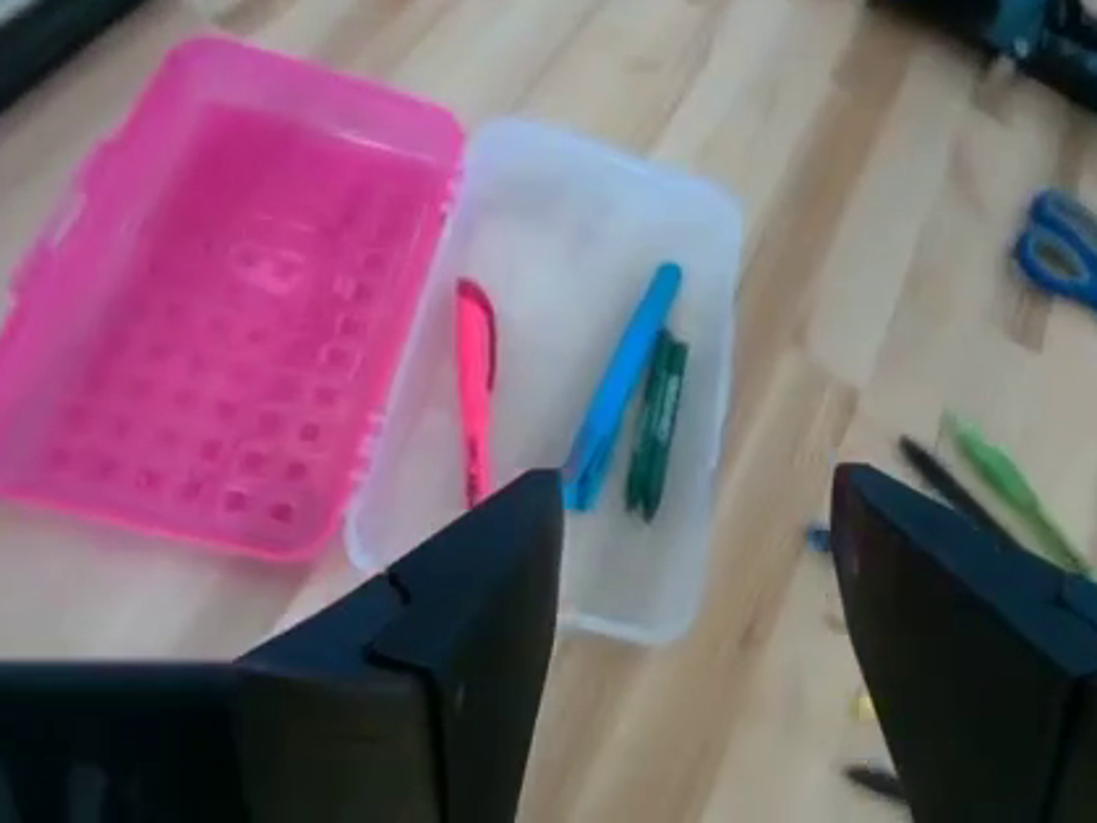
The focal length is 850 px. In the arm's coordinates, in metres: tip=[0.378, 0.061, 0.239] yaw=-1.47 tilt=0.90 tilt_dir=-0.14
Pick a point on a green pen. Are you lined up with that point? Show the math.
Green pen: at (656, 427)
Spot straight below the gripper: (468, 727)
Error right in the picture ≈ 0.071 m
Error up in the picture ≈ 0.124 m
Picture right, in the arm's axes = (cos(yaw), sin(yaw)) = (cos(-1.47), sin(-1.47)) = (0.101, -0.995)
Picture up, in the arm's axes = (-sin(yaw), cos(yaw)) = (0.995, 0.101)
Move = error right × picture right + error up × picture up = 0.071 × (0.101, -0.995) + 0.124 × (0.995, 0.101) = (0.131, -0.058) m
New position = tip + move = (0.378, 0.061) + (0.131, -0.058) = (0.509, 0.003) m
Distance to move = √(0.131² + (-0.058)²) = 0.143 m
Lined up (within 0.02 m)? 0.143 ≥ 0.02, so no
